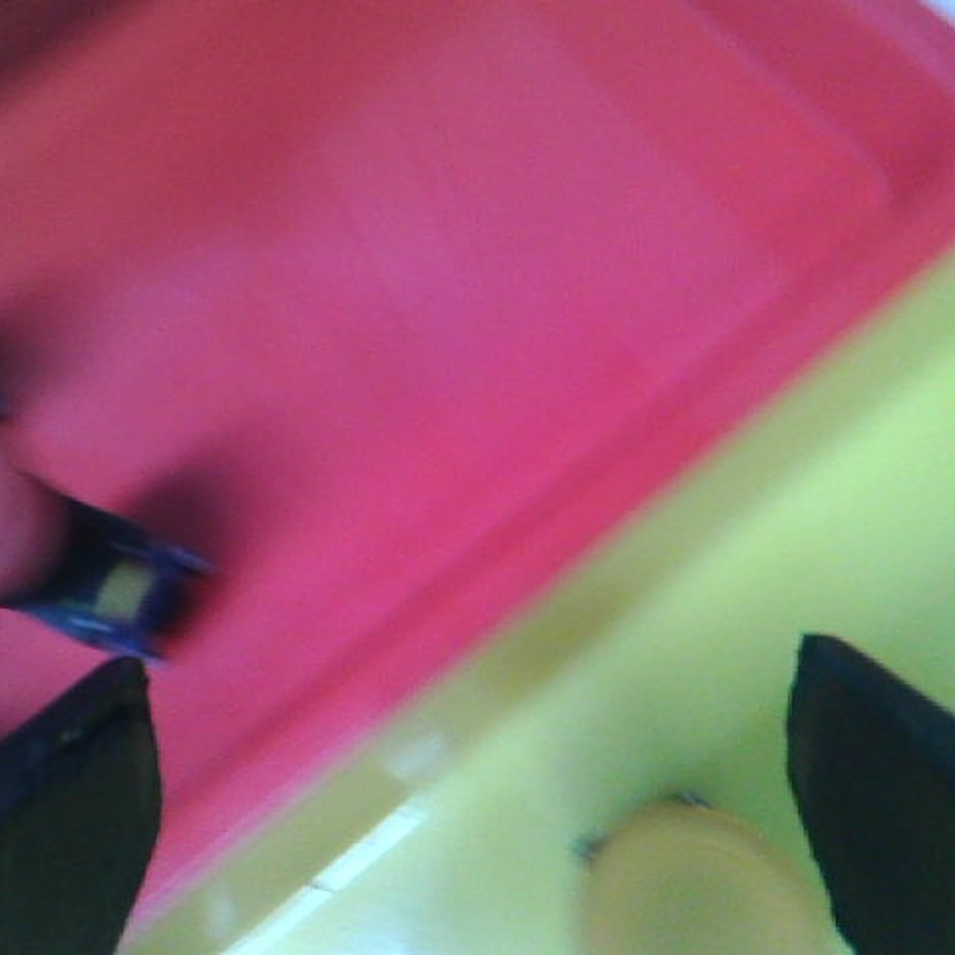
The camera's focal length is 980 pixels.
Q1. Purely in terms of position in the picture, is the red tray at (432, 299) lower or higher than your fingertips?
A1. higher

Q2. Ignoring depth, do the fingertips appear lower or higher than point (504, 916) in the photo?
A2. higher

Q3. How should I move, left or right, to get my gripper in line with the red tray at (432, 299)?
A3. left

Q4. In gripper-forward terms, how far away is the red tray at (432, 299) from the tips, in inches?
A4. about 6.9 inches

